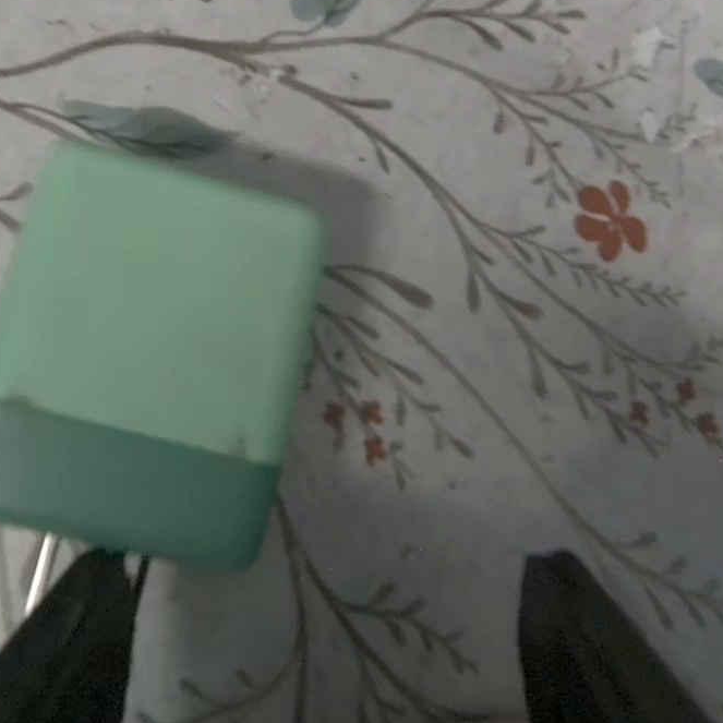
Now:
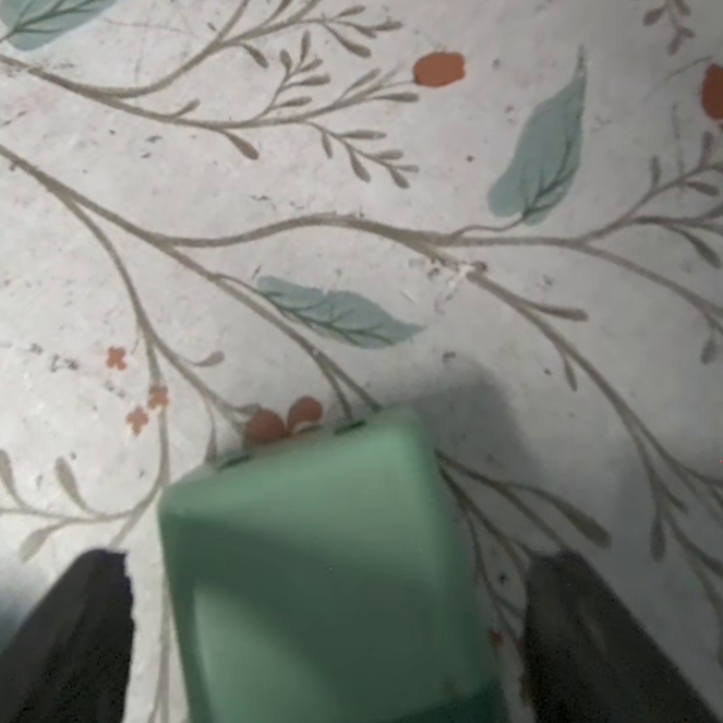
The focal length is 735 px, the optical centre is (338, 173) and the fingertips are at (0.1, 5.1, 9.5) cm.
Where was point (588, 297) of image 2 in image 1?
[391, 87]
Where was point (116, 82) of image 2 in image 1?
out of view
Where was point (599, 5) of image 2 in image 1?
out of view
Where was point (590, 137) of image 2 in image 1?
out of view
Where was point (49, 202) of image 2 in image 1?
out of view
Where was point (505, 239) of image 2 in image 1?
[310, 42]
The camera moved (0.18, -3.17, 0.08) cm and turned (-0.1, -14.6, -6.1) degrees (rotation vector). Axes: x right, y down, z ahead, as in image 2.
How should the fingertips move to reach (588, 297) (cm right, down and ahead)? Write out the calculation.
Match in image 1: (391, 87)
Lens distortion: small
Corrected for the turn = (391, 87) rotated by (0.1, 14.6, 6.1) degrees = (596, 98)
Shift in y = 98 − 297 = -199 px
Pixels from centre = 98 − 173 = -75 px
Depth = (focal length × move down − pixels from centre × move ahead) ÷ shift = (735 × (-3.17) − (-75) × 0.08) ÷ (-199) = (-2329.95 − (-6)) ÷ (-199) = -2323.95 ÷ (-199) = 11.7 cm
Right of the camera ≈ 4.0 cm
Down from the camera ≈ 1.8 cm
Offset = (right, down, depth) − fingertips = (4.0, 1.8, 11.7) − (0.1, 5.1, 9.5) = (3.9, -3.3, 2.2) cm
Between the fingers? no
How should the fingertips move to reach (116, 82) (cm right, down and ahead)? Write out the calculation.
Match in image 1: out of view, so can't triangulate
Depth by eye ≈ 13.8 cm
Right of the camera = (x − centre x) × depth ÷ focal length = (116 − 338) × 13.8 ÷ 735 = -4.2 cm
Down from the camera = (y − centre y) × depth ÷ focal length = (82 − 173) × 13.8 ÷ 735 = -1.7 cm
Offset = (right, down, depth) − fingertips = (-4.2, -1.7, 13.8) − (0.1, 5.1, 9.5) = (-4.3, -6.8, 4.3) cm
Between the fingers? no
